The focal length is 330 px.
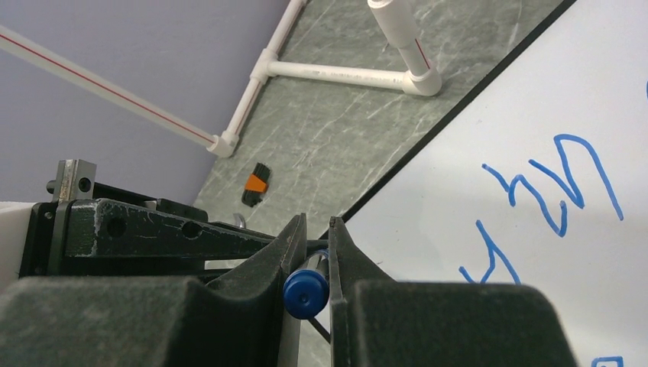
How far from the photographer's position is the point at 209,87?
665 millimetres

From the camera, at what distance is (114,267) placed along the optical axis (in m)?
0.130

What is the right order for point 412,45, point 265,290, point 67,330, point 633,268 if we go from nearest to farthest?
point 67,330 < point 265,290 < point 633,268 < point 412,45

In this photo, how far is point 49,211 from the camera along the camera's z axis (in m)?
0.123

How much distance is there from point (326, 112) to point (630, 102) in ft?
1.335

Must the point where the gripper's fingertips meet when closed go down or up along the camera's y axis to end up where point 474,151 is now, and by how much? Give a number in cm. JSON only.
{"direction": "up", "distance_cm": 4.0}

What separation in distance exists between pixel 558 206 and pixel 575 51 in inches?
3.92

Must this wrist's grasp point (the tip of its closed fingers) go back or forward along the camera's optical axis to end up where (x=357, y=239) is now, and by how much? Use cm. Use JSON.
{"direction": "forward", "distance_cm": 9.9}

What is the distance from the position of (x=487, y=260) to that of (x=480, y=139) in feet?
0.274

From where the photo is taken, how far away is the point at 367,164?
47.7 cm

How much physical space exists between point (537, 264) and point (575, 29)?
153 millimetres

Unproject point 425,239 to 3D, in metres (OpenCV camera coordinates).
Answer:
(0.068, 0.041, 0.237)

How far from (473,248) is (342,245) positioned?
158 millimetres

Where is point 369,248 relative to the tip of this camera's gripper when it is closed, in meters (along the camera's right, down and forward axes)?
(0.035, 0.030, 0.097)

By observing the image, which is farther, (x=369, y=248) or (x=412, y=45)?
(x=412, y=45)

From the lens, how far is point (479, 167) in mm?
226

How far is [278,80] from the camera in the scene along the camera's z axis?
659 mm

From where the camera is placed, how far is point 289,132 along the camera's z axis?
1.934 ft

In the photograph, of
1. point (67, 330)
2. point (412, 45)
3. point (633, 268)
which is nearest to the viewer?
point (67, 330)

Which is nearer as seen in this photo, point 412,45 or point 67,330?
point 67,330

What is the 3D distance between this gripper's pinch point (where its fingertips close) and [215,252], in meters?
0.051

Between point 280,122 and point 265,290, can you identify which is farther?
point 280,122

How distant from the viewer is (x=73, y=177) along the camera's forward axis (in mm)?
132

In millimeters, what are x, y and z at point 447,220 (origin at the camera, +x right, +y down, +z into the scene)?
(83, 27, 233)

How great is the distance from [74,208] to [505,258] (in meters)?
0.243

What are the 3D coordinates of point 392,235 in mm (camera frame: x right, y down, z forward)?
(46, 39, 242)

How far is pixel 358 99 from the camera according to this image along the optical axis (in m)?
0.528
